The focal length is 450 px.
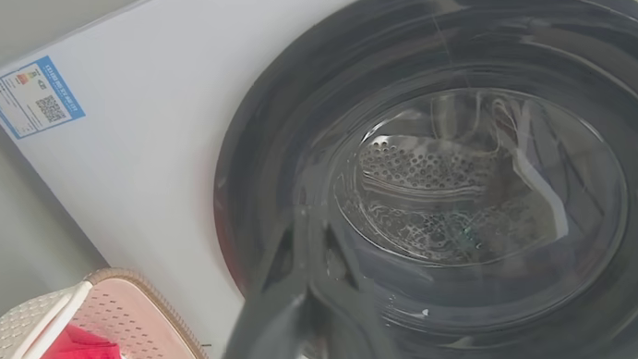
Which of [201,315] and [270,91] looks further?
[201,315]

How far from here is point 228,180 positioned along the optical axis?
0.435 metres

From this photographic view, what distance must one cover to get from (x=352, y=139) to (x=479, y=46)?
5.26 inches

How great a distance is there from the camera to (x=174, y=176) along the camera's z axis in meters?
0.489

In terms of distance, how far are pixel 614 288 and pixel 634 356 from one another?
0.242 feet

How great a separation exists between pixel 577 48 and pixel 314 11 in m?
0.203

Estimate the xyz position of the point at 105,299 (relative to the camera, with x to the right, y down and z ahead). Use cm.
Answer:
(-23.9, 13.5, 49.6)

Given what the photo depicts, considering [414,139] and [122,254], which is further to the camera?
[122,254]

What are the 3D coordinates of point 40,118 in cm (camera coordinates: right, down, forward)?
(-30.6, -6.6, 48.7)

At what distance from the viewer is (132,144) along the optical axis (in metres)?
0.480

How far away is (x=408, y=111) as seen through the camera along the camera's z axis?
400 millimetres

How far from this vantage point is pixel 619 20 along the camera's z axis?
0.314 metres

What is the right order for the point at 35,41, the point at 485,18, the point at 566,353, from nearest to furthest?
the point at 485,18 < the point at 566,353 < the point at 35,41

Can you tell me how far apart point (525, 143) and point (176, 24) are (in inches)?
13.03

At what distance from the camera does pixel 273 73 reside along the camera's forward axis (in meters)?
0.376

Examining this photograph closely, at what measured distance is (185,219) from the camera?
1.710ft

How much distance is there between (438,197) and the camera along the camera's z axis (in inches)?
18.42

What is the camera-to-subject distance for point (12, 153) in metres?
0.537

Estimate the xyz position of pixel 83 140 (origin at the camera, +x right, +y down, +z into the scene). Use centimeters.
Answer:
(-25.8, -4.3, 49.0)

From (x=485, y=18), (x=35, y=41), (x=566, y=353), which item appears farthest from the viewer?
(x=35, y=41)

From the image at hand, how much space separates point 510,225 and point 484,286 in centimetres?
8.2

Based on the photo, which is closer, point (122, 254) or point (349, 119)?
point (349, 119)

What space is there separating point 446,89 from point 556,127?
4.05 inches
